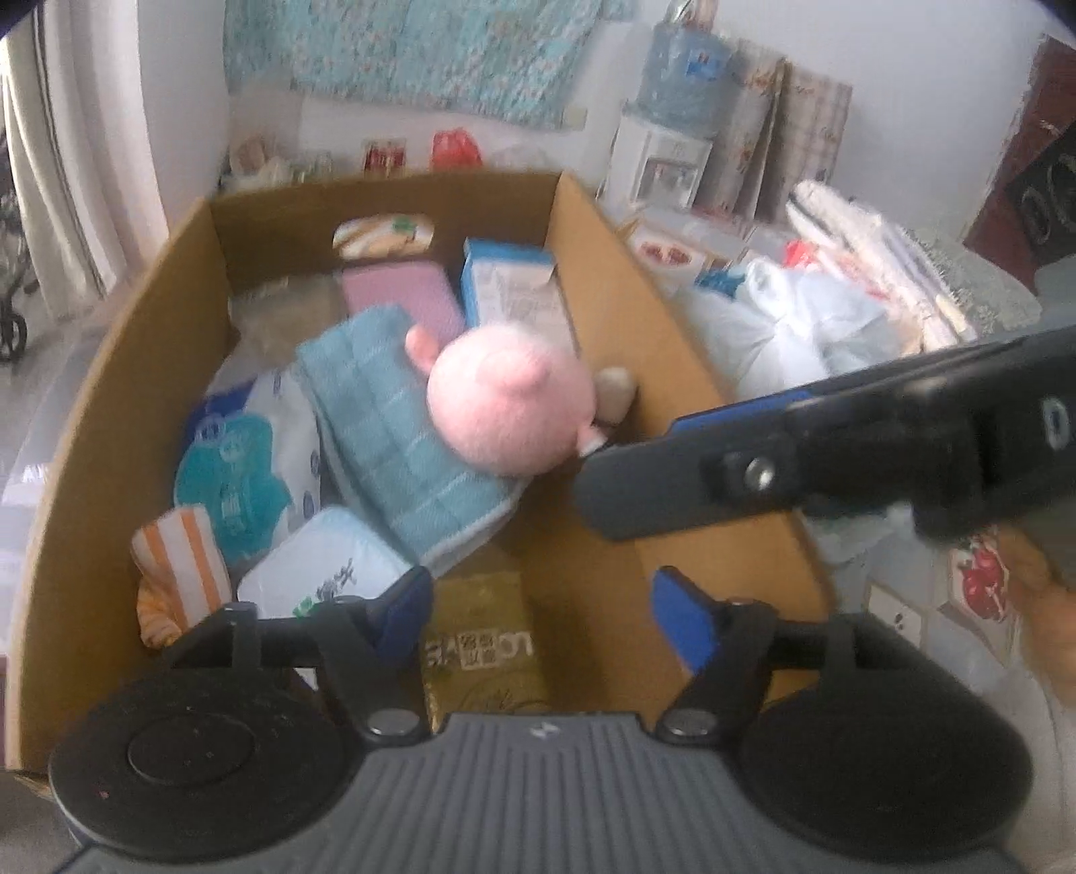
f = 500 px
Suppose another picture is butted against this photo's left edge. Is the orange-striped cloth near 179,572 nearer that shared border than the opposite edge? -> Yes.
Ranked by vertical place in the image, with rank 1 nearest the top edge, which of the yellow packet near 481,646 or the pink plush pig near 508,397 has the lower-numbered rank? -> The pink plush pig.
